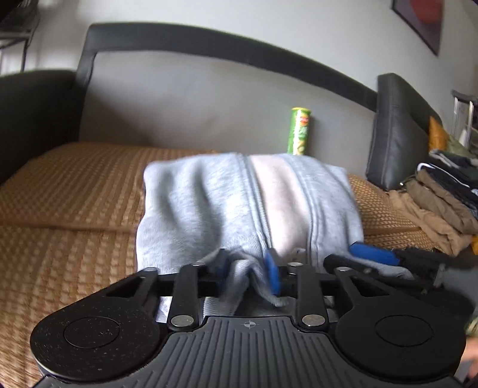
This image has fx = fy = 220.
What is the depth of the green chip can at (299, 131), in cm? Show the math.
Physical size: about 7.1 cm
Opposite edges: (289, 130), (308, 132)
Size in pixels = sqrt((308 - 289)^2 + (132 - 130)^2) = 19 px
Depth = focal length * physical size / size in pixels = 220 * 7.1 / 19 = 82.2 cm
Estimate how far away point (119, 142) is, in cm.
65.5
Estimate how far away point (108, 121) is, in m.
0.62
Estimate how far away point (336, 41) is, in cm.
75.0
